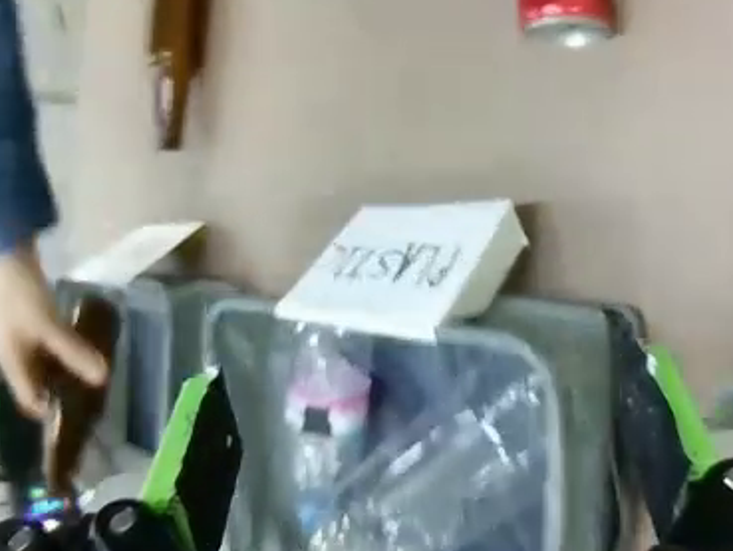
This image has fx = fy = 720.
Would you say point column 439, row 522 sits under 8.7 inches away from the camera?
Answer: No
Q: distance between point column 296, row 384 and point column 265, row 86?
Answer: The distance from point column 296, row 384 to point column 265, row 86 is 10.1 inches.
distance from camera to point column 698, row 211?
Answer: Relative to the camera, point column 698, row 211 sits at a depth of 13.7 inches.
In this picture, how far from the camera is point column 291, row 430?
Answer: The scene depth at point column 291, row 430 is 21.0 inches.
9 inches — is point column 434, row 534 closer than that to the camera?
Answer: No
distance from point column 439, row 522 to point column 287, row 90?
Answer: The real-world distance between point column 439, row 522 and point column 287, row 90 is approximately 13.7 inches.
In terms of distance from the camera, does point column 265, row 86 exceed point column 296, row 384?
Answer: Yes
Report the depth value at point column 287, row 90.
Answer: The picture puts point column 287, row 90 at a depth of 22.3 inches.
